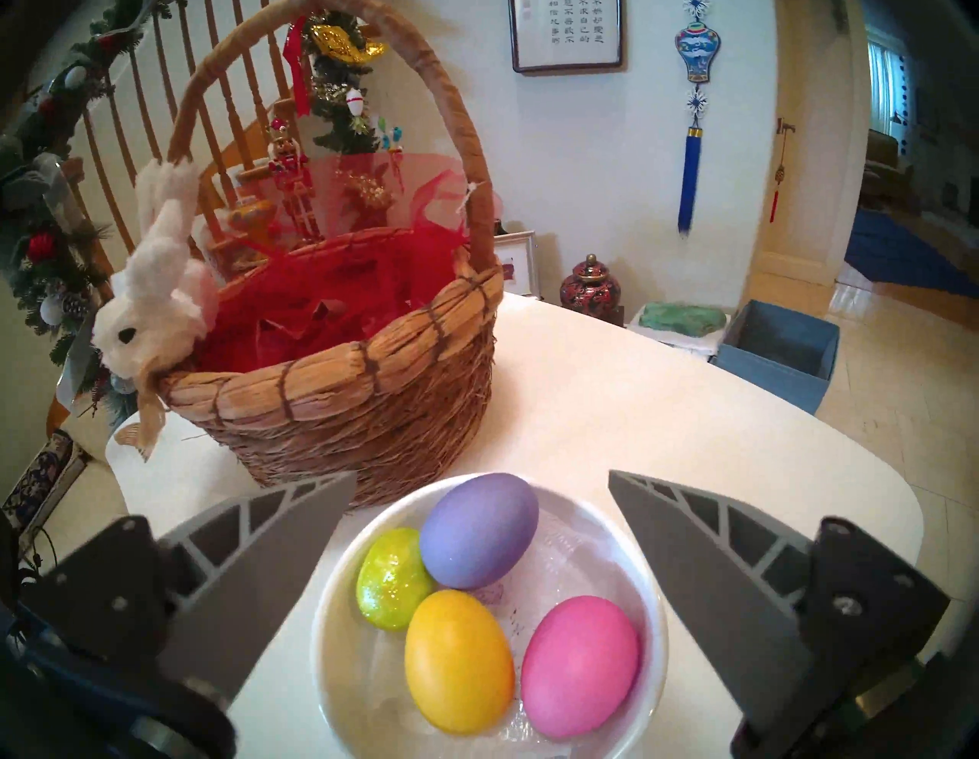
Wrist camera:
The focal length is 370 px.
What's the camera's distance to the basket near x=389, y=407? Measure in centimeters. 19.2
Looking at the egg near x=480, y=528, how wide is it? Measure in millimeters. 53
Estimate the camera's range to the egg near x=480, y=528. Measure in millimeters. 142
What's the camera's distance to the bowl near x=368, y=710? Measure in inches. 5.2
